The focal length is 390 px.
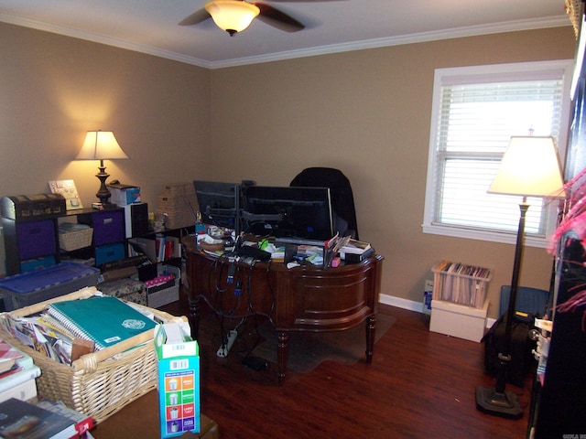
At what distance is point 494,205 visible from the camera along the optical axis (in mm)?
3266

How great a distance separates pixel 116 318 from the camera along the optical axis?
111cm

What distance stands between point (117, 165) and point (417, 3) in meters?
2.96

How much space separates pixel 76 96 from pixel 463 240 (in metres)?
3.60

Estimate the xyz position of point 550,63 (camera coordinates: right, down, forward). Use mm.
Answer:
(1895, -1148, 2902)

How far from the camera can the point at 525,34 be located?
2971 millimetres

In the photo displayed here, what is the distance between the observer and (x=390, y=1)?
8.45ft

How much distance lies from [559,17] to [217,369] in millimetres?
3450

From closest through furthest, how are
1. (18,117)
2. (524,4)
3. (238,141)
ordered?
(524,4) → (18,117) → (238,141)

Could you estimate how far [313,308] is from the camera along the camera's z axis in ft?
7.77

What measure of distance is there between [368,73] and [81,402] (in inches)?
137

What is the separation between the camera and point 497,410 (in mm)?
2281

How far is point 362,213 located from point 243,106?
6.16 feet

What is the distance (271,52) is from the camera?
407 cm

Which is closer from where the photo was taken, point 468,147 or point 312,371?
point 312,371

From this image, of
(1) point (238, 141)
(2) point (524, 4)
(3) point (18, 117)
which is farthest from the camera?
(1) point (238, 141)

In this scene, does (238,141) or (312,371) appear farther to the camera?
(238,141)

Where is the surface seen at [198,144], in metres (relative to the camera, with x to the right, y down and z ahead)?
(-1.13, -0.89, 4.69)

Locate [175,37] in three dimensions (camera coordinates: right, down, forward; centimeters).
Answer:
(-105, -163, 353)

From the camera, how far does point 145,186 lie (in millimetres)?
4129

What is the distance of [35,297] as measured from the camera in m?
2.63

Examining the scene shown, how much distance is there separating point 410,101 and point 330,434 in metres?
2.73

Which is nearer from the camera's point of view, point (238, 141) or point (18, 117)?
point (18, 117)
